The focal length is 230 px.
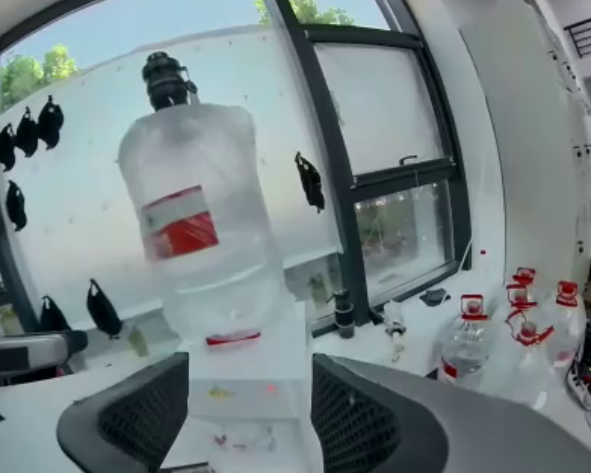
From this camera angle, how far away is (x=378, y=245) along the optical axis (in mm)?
1269

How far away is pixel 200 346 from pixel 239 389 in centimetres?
12.2

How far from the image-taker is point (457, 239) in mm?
1485

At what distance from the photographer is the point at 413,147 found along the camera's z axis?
1.242 m

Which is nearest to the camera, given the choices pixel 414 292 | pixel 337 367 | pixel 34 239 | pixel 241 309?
pixel 337 367

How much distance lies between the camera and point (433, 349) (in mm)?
1044

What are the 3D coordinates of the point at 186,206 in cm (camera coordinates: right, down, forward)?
(-16.5, -4.8, 32.4)

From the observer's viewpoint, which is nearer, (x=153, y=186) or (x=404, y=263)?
(x=153, y=186)

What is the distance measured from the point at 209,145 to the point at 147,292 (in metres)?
0.868

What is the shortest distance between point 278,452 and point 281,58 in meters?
1.516

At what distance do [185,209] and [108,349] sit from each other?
110.3 centimetres

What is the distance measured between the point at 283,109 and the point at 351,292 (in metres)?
0.937

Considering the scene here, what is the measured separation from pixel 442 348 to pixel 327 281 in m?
0.663

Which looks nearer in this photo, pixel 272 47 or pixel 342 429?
pixel 342 429

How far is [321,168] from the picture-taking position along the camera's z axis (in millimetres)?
1082

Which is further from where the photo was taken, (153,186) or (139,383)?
(153,186)

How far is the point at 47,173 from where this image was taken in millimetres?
652

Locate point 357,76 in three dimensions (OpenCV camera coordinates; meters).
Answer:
(0.357, -0.835, 1.092)

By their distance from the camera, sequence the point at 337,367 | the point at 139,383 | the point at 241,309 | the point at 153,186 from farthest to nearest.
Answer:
the point at 241,309 > the point at 153,186 > the point at 337,367 > the point at 139,383

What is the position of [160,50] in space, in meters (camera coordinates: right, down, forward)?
(-0.579, -0.894, 0.783)

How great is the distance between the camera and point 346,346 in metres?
1.043

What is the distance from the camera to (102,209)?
0.776 meters

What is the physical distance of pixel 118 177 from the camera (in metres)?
0.788
